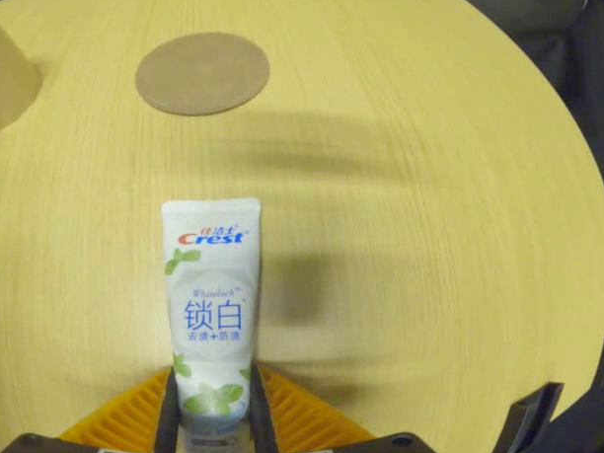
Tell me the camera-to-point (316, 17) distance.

22.5 centimetres, roughly.

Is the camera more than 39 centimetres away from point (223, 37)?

No.

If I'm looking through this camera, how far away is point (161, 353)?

Estimated at 13.6 centimetres.

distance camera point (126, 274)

Estimated at 14.5 centimetres.

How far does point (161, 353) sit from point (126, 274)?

5.1 centimetres or so.

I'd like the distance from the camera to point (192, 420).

That's 10.4 centimetres.

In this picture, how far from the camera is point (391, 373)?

15.5 centimetres, roughly.

